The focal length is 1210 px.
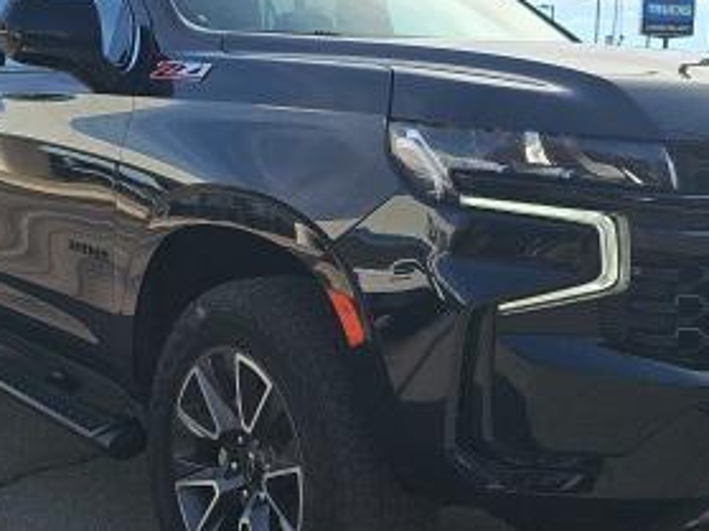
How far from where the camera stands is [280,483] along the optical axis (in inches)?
115

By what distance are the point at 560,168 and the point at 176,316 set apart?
1.42 m

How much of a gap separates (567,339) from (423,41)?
1.12 metres

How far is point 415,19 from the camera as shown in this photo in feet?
12.6

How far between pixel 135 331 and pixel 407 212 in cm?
120

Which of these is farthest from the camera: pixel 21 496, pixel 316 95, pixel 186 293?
pixel 21 496

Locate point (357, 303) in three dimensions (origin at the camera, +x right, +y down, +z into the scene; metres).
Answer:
(0.00, 0.08, 2.61)

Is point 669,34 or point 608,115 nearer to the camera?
point 608,115

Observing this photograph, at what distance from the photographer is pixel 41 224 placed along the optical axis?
3865 millimetres

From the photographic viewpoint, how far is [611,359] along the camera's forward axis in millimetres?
2369

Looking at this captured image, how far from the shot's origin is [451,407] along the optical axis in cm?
245

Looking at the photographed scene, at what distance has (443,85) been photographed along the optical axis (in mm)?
2575

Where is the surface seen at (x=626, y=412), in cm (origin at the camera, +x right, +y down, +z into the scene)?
(53, 29, 236)

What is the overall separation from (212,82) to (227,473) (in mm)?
1010

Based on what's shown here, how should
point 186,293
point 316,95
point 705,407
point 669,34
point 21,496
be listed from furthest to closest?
1. point 669,34
2. point 21,496
3. point 186,293
4. point 316,95
5. point 705,407

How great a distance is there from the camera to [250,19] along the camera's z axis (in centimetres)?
354

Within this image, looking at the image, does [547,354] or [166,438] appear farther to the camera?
[166,438]

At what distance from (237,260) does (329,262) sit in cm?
55

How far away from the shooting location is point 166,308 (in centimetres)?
345

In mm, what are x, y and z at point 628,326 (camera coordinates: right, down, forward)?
(540, 120, 2400)

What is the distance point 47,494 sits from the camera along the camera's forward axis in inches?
165

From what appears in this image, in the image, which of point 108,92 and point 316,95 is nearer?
point 316,95

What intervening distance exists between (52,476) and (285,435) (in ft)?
5.96
